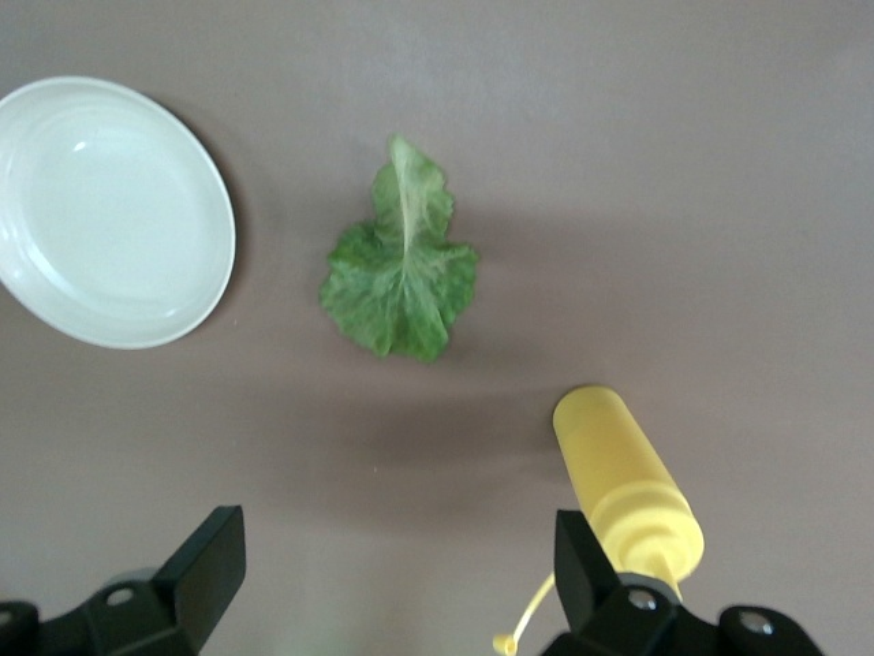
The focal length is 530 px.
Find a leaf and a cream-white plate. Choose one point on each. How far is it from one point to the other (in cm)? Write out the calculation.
Leaf: at (399, 286), depth ~ 41.3 cm
Cream-white plate: at (116, 215), depth ~ 40.9 cm
Difference across the image ~ 22.7 cm
Depth difference = 41.3 - 40.9 = 0.4 cm
Distance = sqrt(difference across the image**2 + depth difference**2) = sqrt(22.7**2 + 0.4**2) = 22.7 cm
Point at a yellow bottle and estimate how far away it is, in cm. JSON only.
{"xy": [635, 509], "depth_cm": 30.3}
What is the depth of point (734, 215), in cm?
40.4
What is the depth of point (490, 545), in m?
0.52
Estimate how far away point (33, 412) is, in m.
0.48
